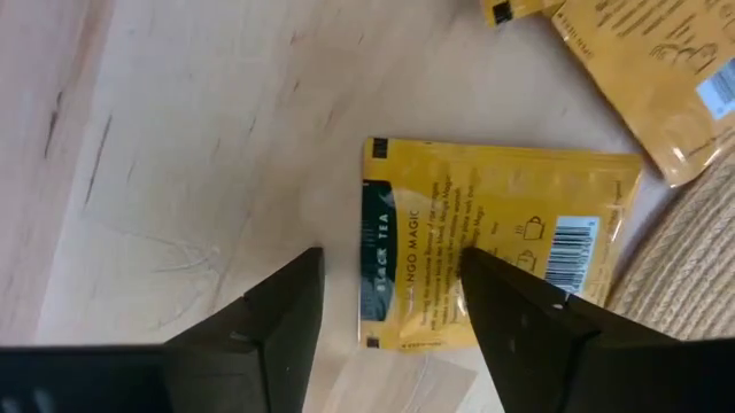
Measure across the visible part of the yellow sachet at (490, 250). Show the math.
Actual size ≈ 7.6 cm
Endpoints: (362, 242), (616, 259)
Apparent size = √((616 − 362)² + (259 − 242)²) = 255 px
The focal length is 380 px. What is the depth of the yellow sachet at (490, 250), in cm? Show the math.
Distance from the camera = focal length × actual size ÷ apparent size = 380 × 7.6 ÷ 255 = 11.3 cm
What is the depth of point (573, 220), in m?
0.104
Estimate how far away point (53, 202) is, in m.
0.098
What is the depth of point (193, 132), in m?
0.095
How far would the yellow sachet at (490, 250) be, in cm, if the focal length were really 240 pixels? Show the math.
Distance from the camera = focal length × actual size ÷ apparent size = 240 × 7.6 ÷ 255 = 7.2 cm
